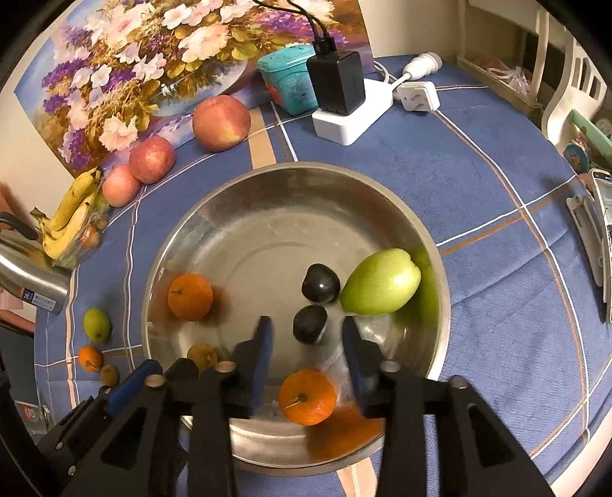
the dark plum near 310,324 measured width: 0.8 inches.
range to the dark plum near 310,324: 5.7 inches.
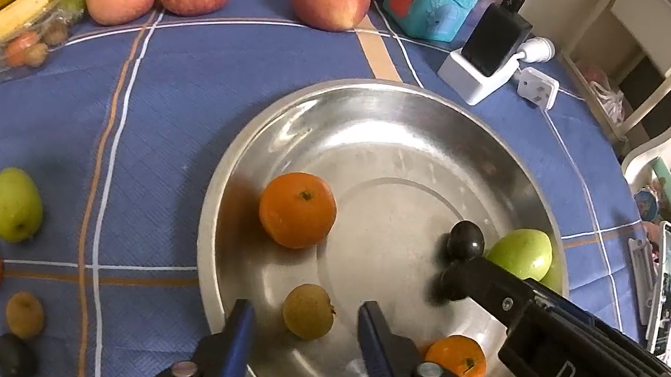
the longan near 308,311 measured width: 0.9 inches.
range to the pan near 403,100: 8.1 inches.
